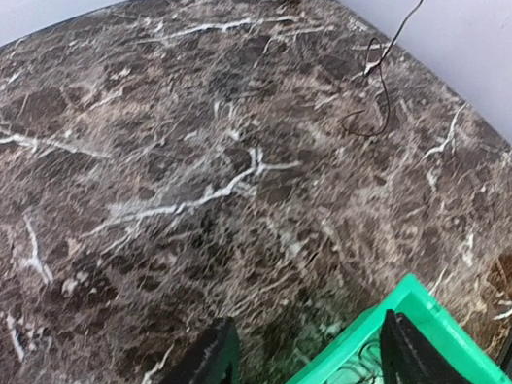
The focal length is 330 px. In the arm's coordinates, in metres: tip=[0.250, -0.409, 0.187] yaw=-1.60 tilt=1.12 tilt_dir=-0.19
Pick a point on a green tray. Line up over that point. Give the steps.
Green tray: at (333, 369)
Where the gripper would land: (241, 360)
Gap right in the image: about 0.044 m
Gap up in the image: about -0.010 m
Image right, in the arm's axes = (cos(yaw), sin(yaw)) = (cos(-1.60), sin(-1.60)) = (-0.029, -1.000)
Image up, in the arm's axes = (-sin(yaw), cos(yaw)) = (1.000, -0.029)
Move = gap right * image right + gap up * image up = 0.044 * (-0.029, -1.000) + (-0.010) * (1.000, -0.029) = (-0.011, -0.044) m
New position = tip + move = (0.250, -0.409) + (-0.011, -0.044) = (0.239, -0.453) m
Distance to move = sqrt((-0.011)^2 + (-0.044)^2) = 0.045 m
Lined up before the move (within 0.02 m)? 0.045 >= 0.02, so no
